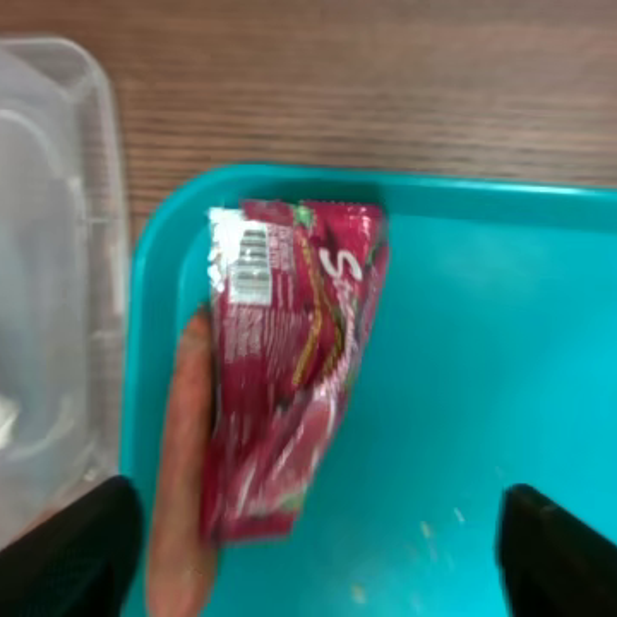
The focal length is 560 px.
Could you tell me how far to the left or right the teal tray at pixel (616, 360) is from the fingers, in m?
Close to 0.113 metres to the right.
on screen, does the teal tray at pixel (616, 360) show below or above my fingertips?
The teal tray at pixel (616, 360) appears above the fingertips in the camera image.
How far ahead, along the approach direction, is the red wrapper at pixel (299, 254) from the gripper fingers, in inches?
Roughly 4.7 inches.
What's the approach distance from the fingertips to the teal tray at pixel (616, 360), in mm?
Estimated 111 millimetres.
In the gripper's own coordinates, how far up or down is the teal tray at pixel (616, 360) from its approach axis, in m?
You'd move 0.038 metres down.
